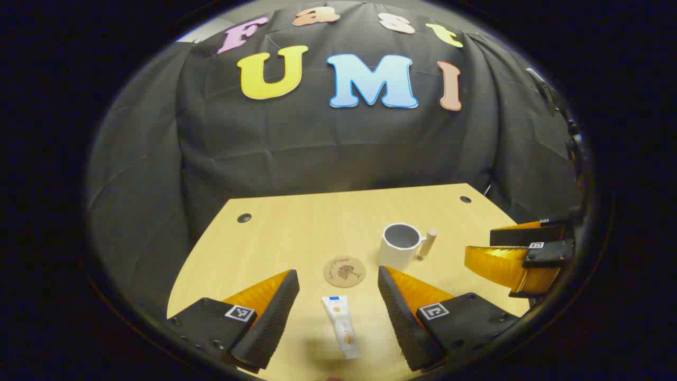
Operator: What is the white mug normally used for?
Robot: Holding drinks
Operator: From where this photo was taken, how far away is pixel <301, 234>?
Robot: 46.6 cm
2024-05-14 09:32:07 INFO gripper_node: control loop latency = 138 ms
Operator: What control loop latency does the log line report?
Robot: The log line reports a control loop latency of 138 ms.
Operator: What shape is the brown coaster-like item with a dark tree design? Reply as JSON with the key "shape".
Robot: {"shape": "round"}
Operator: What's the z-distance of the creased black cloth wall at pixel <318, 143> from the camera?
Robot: 73.6 cm
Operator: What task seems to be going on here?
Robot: Handling tabletop objects with grippers
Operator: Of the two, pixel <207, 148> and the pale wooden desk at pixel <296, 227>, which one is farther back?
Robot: pixel <207, 148>
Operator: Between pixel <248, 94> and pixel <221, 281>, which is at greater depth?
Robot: pixel <248, 94>
